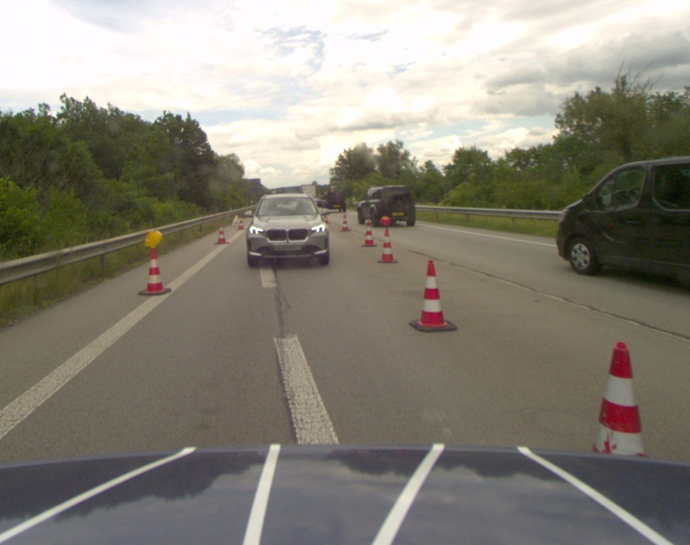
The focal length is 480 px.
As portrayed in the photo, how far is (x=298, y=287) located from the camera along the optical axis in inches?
351

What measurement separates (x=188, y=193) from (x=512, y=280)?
106 feet

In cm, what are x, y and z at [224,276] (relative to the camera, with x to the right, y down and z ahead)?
(-262, 8, 1011)

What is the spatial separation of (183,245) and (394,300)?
423 inches

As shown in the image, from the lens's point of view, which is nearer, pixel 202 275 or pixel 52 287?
pixel 52 287

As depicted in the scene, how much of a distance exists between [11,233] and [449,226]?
700 inches

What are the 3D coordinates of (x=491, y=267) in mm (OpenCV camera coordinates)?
(3075, -185, 11183)

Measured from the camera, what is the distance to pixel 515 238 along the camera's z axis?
55.0 feet

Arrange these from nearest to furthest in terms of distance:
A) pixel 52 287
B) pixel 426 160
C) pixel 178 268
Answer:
pixel 52 287, pixel 178 268, pixel 426 160

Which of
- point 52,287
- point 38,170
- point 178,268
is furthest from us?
point 38,170

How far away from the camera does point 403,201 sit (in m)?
21.3

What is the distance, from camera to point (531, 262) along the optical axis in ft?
37.8

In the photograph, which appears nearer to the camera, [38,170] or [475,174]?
[38,170]

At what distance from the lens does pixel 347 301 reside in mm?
7789

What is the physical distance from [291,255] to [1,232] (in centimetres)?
620

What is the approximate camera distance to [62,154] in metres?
17.2

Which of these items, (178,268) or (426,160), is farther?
(426,160)

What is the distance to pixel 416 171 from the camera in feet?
210

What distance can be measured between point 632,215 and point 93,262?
9.34 metres

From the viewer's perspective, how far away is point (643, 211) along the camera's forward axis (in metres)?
7.68

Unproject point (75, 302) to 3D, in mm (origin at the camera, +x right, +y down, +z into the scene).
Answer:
(-4572, 527, 7727)

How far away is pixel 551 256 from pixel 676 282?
537cm

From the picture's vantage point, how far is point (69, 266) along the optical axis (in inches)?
312
